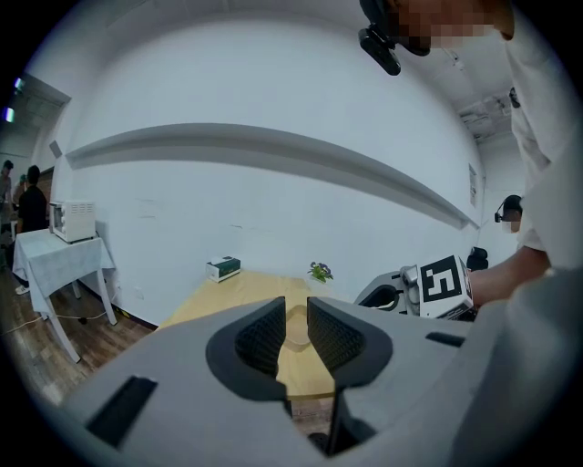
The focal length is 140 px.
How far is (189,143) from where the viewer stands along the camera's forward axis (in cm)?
61.2

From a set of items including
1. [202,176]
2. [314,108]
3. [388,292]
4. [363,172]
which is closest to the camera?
[388,292]

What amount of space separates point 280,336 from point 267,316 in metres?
0.031

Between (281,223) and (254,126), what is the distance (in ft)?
1.652

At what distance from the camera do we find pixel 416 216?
92.9 centimetres

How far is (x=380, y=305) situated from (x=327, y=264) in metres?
0.622

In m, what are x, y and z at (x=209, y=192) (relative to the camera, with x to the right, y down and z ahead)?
(-0.450, -0.211, 0.673)

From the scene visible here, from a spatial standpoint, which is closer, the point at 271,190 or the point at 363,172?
the point at 271,190

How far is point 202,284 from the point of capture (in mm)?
506

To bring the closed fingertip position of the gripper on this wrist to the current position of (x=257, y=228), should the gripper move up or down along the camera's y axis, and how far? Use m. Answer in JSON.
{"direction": "up", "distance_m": 0.070}

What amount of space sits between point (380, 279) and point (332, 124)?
2.391 ft

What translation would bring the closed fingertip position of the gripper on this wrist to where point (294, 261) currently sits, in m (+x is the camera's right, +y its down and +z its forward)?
(0.006, 0.122, 0.684)

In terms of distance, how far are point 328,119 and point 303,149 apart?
204 mm

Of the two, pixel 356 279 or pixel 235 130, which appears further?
pixel 356 279

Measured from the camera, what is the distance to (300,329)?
38.1 centimetres

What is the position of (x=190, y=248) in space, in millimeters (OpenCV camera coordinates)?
(-586, 99, 687)

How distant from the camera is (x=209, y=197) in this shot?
67.5 cm

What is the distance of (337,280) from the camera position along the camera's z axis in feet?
2.818

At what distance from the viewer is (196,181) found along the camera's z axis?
65.2 cm

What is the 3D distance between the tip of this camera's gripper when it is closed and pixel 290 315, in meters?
0.393

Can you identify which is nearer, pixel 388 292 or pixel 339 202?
pixel 388 292

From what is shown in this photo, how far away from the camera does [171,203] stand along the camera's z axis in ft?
2.096

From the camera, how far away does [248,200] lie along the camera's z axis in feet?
2.340

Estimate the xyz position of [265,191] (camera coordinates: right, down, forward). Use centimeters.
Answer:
(-14.5, -21.5, 72.3)

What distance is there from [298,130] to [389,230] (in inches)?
34.96

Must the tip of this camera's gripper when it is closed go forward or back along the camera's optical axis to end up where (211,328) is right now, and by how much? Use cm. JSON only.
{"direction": "back", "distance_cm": 5.0}

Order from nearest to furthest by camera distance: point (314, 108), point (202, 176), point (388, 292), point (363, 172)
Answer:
point (388, 292) < point (314, 108) < point (202, 176) < point (363, 172)
